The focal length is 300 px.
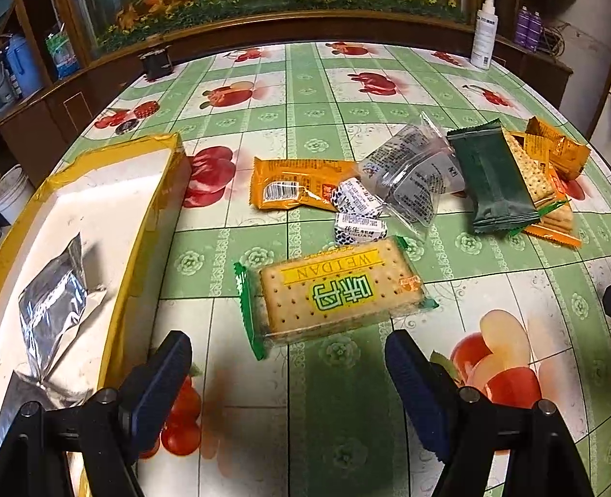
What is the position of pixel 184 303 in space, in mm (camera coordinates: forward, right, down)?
(178, -77, 35)

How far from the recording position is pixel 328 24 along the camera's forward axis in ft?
3.13

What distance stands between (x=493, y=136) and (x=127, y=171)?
0.33 m

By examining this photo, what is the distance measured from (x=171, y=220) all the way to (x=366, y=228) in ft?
0.46

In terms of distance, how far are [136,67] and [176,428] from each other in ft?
4.54

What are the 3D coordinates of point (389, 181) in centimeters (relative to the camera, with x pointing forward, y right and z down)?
(19.7, 5.8, -4.6)

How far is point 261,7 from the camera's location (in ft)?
3.03

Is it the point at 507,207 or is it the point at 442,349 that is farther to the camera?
the point at 507,207

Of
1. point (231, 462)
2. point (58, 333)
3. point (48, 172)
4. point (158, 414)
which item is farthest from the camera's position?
point (48, 172)

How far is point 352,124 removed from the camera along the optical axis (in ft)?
0.97

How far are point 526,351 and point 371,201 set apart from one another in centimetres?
14.6

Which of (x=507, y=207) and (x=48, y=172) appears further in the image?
(x=48, y=172)

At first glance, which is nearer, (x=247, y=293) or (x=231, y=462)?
(x=231, y=462)

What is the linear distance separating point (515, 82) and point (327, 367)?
2.092 ft

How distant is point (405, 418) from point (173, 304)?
15.4cm

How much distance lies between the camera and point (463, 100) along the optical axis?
1.145 feet

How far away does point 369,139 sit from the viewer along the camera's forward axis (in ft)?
0.91

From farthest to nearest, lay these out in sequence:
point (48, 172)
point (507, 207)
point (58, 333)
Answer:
1. point (48, 172)
2. point (507, 207)
3. point (58, 333)

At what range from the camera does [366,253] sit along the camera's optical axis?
172mm

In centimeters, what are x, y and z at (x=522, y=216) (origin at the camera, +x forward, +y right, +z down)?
(16.8, 15.3, -2.3)

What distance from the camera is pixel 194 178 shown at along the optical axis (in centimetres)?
25.3

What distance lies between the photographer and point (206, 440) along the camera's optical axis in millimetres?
126

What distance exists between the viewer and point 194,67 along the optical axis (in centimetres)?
47.9
